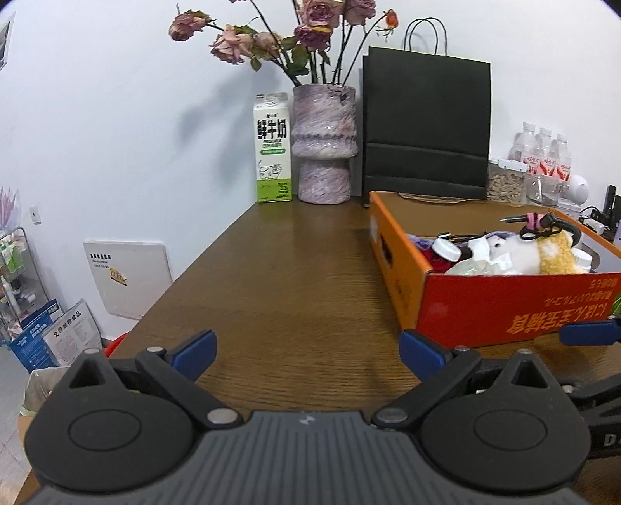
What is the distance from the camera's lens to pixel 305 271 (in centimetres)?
32.9

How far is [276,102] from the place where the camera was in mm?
521

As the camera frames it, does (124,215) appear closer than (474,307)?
No

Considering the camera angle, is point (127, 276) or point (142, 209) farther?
point (127, 276)

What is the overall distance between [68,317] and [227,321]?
3.921ft

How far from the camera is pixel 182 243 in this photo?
80.3 cm

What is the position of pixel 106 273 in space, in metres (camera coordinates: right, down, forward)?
(-0.767, 0.049, 0.906)

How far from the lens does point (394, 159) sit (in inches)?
20.14

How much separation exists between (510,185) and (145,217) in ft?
3.20

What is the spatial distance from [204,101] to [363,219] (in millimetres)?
497

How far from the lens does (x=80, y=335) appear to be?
3.169ft

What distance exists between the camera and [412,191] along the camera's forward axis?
1.737 ft

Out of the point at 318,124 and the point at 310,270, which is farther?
the point at 318,124

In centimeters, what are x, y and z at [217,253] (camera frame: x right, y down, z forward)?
(-12.3, -1.0, 38.0)

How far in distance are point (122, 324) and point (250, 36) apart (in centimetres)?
114.8

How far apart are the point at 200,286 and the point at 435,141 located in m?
0.48

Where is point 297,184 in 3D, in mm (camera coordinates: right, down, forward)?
(-25, -169, 629)

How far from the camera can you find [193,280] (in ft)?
1.04

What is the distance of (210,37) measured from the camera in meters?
0.53

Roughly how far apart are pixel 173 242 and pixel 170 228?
46 millimetres

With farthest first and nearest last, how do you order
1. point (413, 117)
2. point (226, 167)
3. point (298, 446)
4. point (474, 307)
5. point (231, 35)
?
point (226, 167), point (413, 117), point (231, 35), point (474, 307), point (298, 446)

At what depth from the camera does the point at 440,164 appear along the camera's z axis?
0.50 meters

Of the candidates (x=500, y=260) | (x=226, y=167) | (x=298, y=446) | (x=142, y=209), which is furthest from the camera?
(x=142, y=209)
